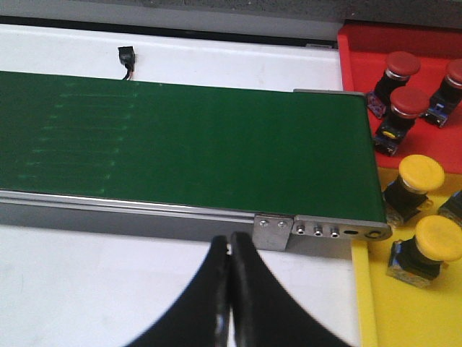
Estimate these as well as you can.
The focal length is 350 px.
Input: What's the range from the camera to the small black connector?
Options: 272.6 cm | 88.6 cm | 50.5 cm | 155.4 cm
Output: 50.5 cm
Input: Which is nearer to the camera, would you say: the red button located at (401, 63) or the red plastic tray located at (364, 43)?
Options: the red button | the red plastic tray
Output: the red button
Input: Do you know how wide the red button located at (401, 63) is?
Options: 3.5 cm | 6.9 cm
Output: 3.5 cm
Input: Guess how far the yellow plastic tray located at (400, 314) is from the lens.
Options: 50.0 cm | 31.6 cm | 125.1 cm | 79.1 cm
Output: 31.6 cm
